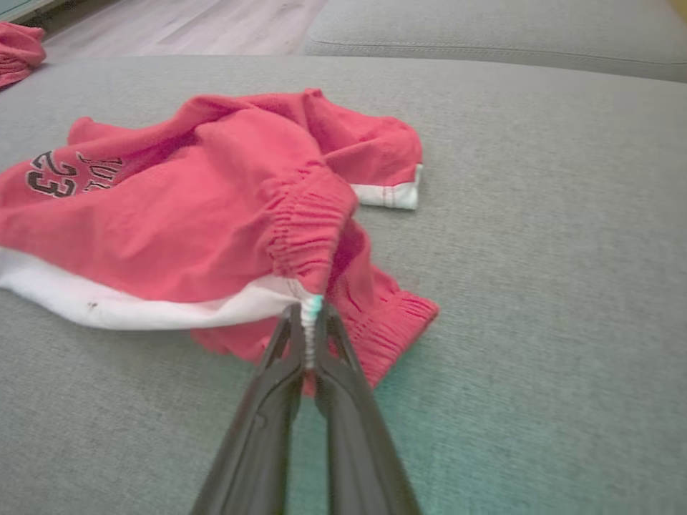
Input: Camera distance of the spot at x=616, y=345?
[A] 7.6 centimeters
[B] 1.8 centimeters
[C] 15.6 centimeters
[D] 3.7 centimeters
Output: C
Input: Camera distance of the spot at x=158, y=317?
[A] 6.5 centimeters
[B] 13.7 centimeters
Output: B
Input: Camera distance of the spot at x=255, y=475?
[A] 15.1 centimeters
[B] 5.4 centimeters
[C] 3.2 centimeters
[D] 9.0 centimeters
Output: B
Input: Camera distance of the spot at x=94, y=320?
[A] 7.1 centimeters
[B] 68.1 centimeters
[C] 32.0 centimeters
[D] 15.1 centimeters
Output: D
